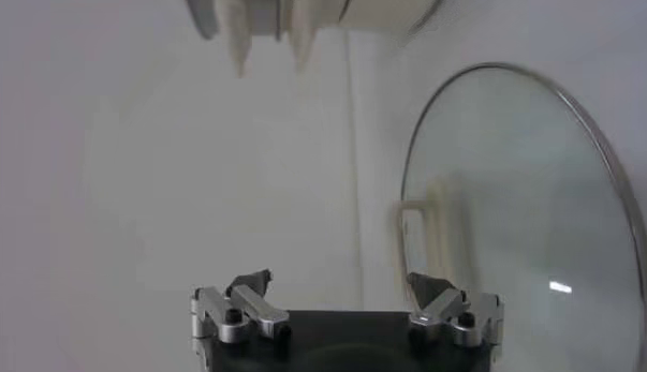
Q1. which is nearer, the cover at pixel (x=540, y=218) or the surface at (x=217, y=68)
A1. cover at pixel (x=540, y=218)

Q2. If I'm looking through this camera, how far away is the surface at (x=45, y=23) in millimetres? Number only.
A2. 586

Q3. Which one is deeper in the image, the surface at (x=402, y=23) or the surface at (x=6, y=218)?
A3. surface at (x=6, y=218)

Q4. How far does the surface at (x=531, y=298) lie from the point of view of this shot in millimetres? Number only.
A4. 245

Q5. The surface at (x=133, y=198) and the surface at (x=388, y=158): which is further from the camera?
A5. surface at (x=133, y=198)

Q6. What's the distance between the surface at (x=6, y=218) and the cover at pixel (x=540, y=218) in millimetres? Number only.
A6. 755

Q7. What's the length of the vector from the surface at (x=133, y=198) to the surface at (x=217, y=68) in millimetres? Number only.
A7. 267

